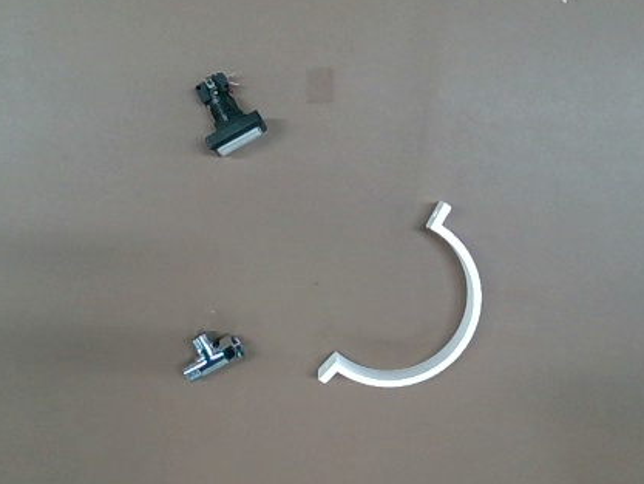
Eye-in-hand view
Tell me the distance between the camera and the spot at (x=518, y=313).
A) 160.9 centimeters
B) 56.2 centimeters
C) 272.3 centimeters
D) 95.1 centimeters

B)

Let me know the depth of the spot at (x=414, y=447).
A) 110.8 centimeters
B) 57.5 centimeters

B)

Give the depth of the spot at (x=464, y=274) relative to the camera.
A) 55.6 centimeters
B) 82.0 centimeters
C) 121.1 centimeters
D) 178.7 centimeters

A)

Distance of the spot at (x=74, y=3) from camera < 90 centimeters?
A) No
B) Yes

B)

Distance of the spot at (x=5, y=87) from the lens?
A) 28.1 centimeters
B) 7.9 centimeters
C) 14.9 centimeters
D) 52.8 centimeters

D)

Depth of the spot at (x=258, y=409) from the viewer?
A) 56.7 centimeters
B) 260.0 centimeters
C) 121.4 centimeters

A)

